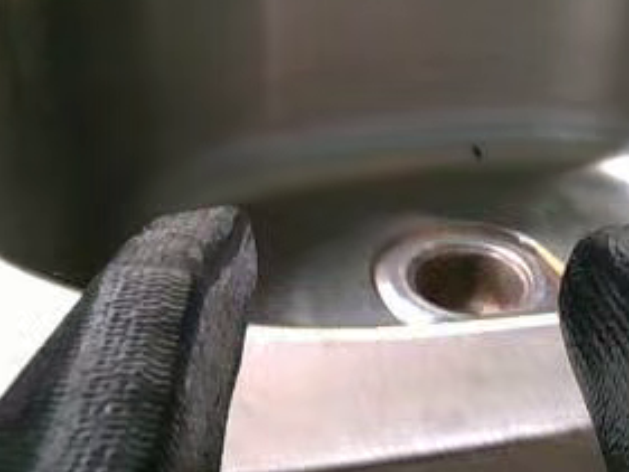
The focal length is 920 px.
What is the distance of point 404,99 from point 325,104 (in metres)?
0.053

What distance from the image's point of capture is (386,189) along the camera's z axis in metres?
0.569

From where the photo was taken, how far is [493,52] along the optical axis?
580mm

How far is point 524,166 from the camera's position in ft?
1.925

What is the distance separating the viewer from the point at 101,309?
79 millimetres

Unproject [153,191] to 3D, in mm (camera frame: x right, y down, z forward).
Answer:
(-87, -25, 498)

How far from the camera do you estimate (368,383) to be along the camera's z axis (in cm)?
12.7

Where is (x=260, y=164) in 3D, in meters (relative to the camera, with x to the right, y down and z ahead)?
(-0.033, -0.044, 0.557)

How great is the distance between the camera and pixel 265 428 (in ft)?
0.395

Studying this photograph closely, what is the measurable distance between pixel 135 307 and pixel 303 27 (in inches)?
19.36

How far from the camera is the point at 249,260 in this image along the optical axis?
108 millimetres

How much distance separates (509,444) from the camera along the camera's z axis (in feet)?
0.383

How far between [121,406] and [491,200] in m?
0.517

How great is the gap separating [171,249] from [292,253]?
42.4cm

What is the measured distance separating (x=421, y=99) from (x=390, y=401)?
1.583 feet

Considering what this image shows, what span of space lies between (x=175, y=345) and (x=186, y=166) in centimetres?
45.5

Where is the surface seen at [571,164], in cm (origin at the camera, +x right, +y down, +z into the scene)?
(16.6, -4.7, 58.2)

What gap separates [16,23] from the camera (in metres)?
0.327
